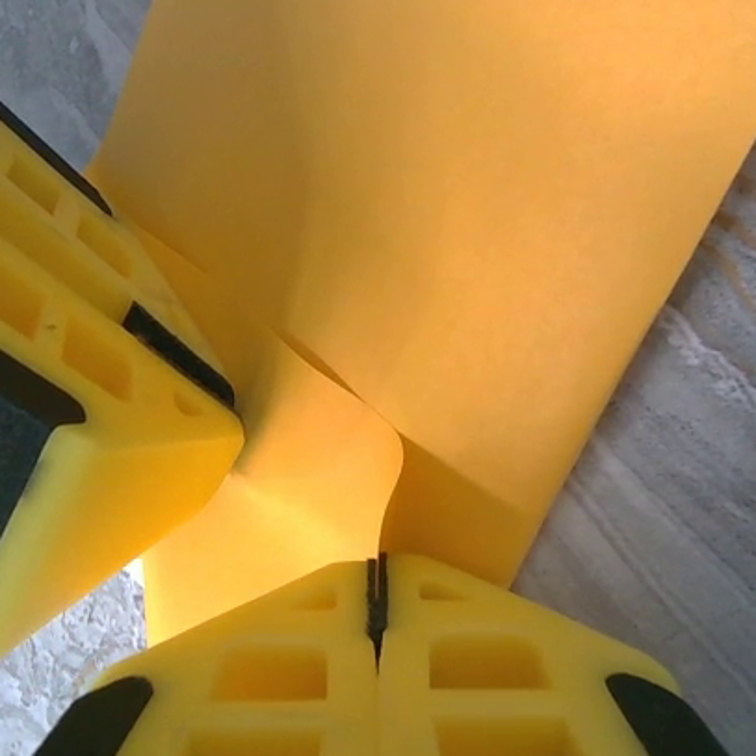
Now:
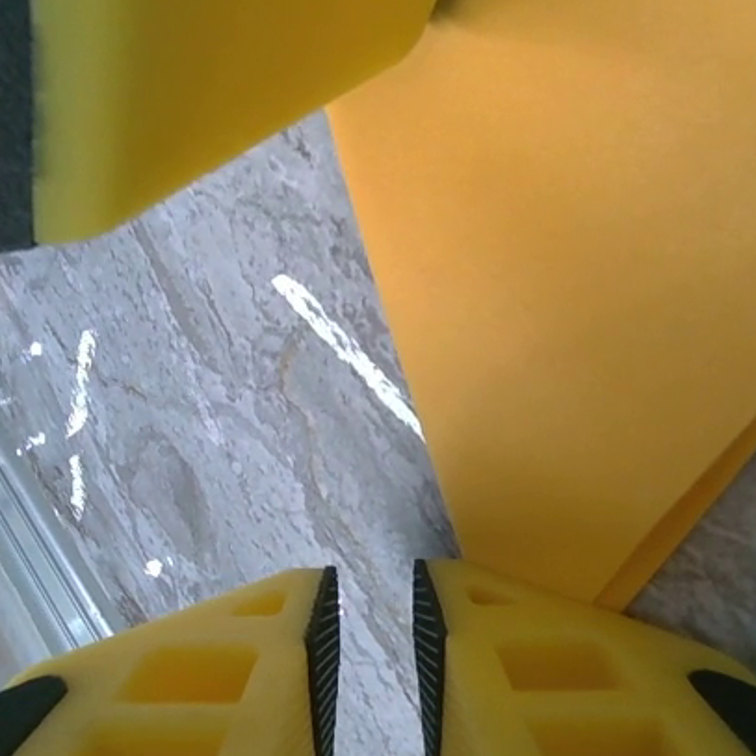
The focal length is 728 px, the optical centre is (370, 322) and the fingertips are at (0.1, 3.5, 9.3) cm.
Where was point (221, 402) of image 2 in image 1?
[15, 704]
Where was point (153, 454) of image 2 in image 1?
out of view
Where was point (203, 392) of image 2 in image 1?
out of view
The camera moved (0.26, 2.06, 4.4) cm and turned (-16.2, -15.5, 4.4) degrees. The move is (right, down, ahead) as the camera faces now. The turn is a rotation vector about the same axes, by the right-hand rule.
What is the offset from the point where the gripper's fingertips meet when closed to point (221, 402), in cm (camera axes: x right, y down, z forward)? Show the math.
In image 1: (15, 704)
Lens distortion: too large to triangulate
Depth by eye: about 12.5 cm
Right of the camera = (x - centre x) * depth / focal length = (221 - 370) * 12.5 / 728 = -2.6 cm
Down from the camera = (y - centre y) * depth / focal length = (402 - 322) * 12.5 / 728 = 1.4 cm
Offset = (right, down, depth) - fingertips = (-2.6, 1.4, 12.5) - (0.1, 3.5, 9.3) = (-2.7, -2.1, 3.2) cm
If I closed now, would that point be between the fingertips? no
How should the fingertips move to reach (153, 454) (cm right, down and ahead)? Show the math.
In image 1: out of view, so can't triangulate
Depth by eye: about 15.3 cm
Right of the camera = (x - centre x) * depth / focal length = (153 - 370) * 15.3 / 728 = -4.6 cm
Down from the camera = (y - centre y) * depth / focal length = (454 - 322) * 15.3 / 728 = 2.8 cm
Offset = (right, down, depth) - fingertips = (-4.6, 2.8, 15.3) - (0.1, 3.5, 9.3) = (-4.7, -0.7, 6.0) cm
If I closed now, would that point be between the fingertips? no
